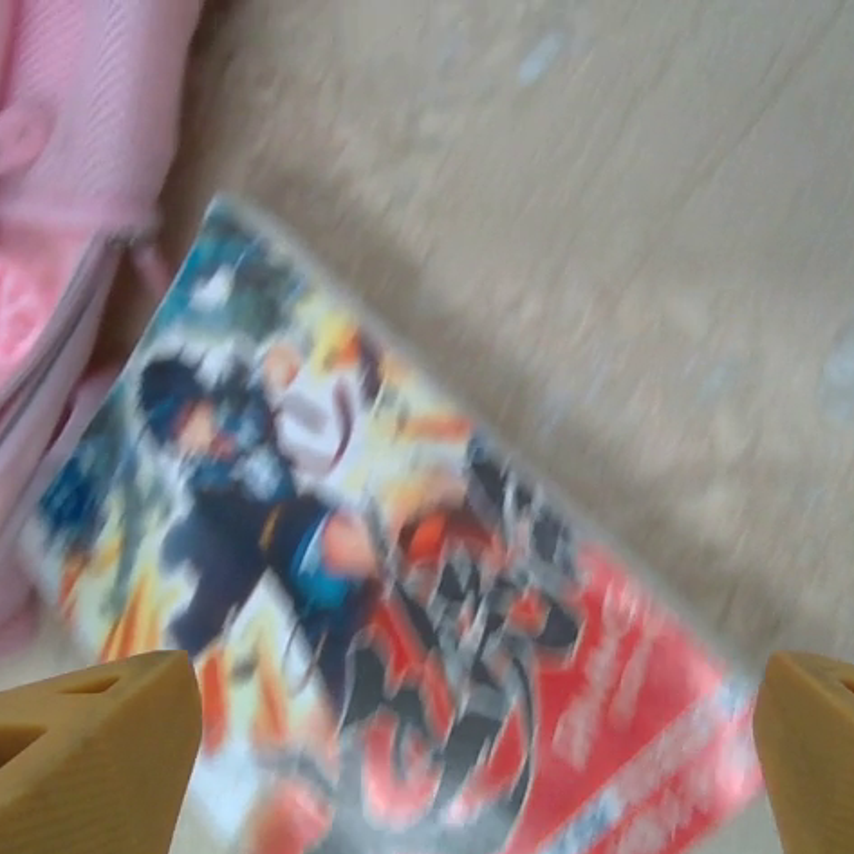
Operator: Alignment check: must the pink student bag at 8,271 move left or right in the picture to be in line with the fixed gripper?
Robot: Right.
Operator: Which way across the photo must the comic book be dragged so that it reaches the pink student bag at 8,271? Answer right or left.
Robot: Left.
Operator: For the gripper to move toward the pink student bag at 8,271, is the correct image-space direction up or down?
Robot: Up.
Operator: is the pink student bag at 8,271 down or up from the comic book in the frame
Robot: Up.
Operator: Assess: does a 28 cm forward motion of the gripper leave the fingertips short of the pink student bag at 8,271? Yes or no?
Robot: No.
